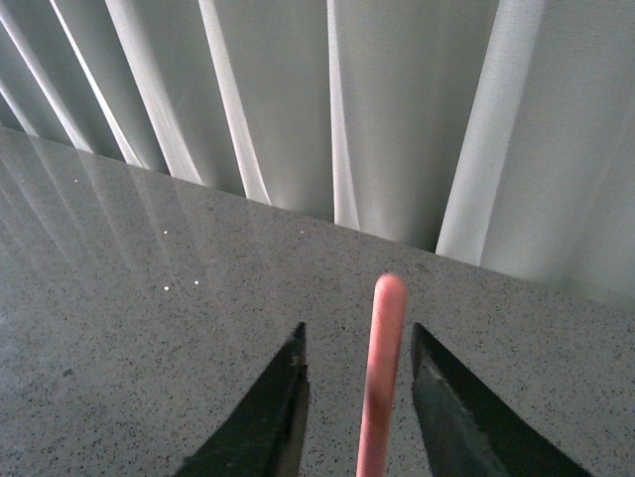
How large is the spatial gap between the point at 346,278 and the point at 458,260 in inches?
4.45

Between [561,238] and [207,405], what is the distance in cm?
32.2

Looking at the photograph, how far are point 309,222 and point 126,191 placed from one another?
0.291m

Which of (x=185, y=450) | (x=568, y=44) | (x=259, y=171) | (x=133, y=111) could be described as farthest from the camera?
(x=133, y=111)

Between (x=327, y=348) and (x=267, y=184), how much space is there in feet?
0.770

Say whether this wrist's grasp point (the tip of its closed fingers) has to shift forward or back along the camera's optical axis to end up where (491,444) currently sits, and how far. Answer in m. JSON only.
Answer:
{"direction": "back", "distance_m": 0.039}

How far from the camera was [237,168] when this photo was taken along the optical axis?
0.523 metres

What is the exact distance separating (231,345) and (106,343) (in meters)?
0.117

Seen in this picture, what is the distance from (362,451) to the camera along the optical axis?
0.106m

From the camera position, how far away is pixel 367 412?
101 millimetres

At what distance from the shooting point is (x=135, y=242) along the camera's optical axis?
0.468 metres

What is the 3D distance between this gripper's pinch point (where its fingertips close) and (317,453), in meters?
0.200

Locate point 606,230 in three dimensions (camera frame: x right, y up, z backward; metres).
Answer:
(0.246, 0.012, -0.333)

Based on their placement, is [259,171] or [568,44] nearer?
[568,44]

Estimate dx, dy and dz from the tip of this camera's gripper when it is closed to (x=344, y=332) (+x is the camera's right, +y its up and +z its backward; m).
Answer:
(0.015, -0.053, -0.237)

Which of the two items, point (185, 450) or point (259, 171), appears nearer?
point (185, 450)

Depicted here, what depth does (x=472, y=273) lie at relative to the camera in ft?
1.231

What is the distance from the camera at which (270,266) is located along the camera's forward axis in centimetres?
41.2

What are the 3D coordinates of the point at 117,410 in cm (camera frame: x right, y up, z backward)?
(-15.3, -12.8, -30.0)

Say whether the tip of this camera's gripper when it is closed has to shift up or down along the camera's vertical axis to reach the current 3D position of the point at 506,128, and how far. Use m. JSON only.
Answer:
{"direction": "up", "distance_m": 0.105}

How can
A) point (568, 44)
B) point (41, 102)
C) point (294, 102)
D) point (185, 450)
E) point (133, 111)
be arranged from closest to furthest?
1. point (568, 44)
2. point (185, 450)
3. point (294, 102)
4. point (133, 111)
5. point (41, 102)

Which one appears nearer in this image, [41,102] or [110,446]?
[110,446]

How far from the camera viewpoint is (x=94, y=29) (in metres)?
0.478

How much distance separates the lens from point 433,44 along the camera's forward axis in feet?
1.034

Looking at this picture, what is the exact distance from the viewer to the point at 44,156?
2.316ft

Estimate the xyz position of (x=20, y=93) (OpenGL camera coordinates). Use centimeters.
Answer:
(-54.9, 27.6, -72.1)

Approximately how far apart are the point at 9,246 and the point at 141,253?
190mm
